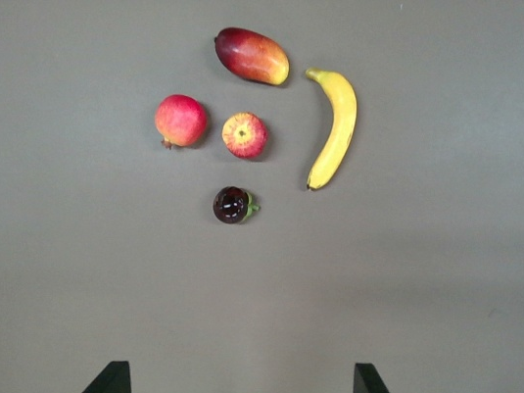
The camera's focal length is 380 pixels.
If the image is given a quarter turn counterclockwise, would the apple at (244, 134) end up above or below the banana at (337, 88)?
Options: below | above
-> below
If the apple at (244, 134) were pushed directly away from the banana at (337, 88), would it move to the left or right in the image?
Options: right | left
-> left
